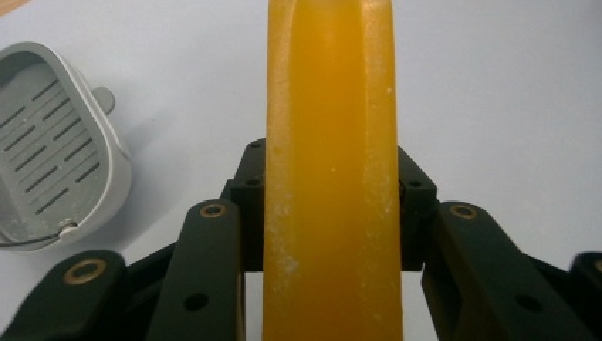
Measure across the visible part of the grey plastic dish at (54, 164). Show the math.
True size ~ 10.8 cm
Edge pixels: (66, 61), (66, 243)
Apparent size = 243 - 61 = 182 px
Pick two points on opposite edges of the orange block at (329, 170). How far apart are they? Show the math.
True size ~ 3.2 cm
Edge pixels: (266, 170), (396, 170)
Apparent size = 396 - 266 = 130 px
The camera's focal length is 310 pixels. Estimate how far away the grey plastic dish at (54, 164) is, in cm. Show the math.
Depth = focal length * true size / apparent size = 310 * 10.8 / 182 = 18.4 cm
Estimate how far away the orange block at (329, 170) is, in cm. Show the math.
Depth = focal length * true size / apparent size = 310 * 3.2 / 130 = 7.6 cm
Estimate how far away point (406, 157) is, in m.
0.10
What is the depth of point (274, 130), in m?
0.08
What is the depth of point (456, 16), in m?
0.27
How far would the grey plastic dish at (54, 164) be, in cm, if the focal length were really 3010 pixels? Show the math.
Depth = focal length * true size / apparent size = 3010 * 10.8 / 182 = 178.6 cm
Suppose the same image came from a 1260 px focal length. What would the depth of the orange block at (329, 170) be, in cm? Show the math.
Depth = focal length * true size / apparent size = 1260 * 3.2 / 130 = 31.0 cm
